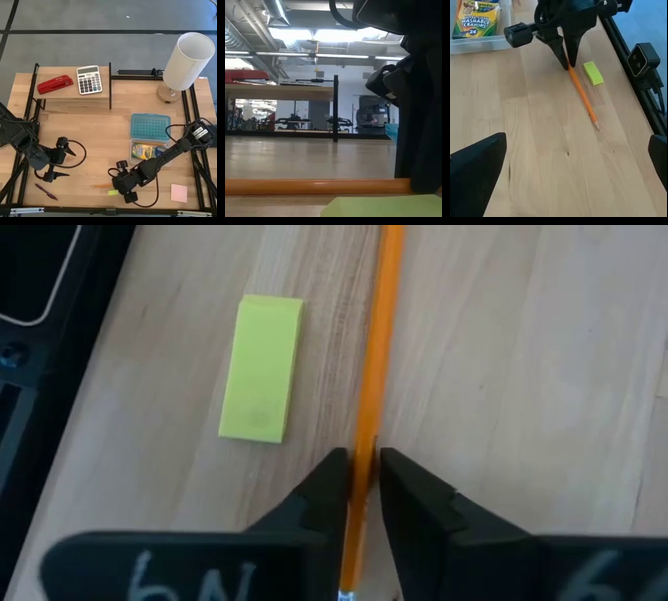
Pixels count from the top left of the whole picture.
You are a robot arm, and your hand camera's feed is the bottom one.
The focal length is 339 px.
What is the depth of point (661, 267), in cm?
10.2
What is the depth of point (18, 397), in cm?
10.4
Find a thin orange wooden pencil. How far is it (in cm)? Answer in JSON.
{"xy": [378, 350], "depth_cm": 10.1}
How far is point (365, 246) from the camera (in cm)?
10.8
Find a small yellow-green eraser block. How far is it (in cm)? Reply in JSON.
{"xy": [261, 368], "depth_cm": 10.0}
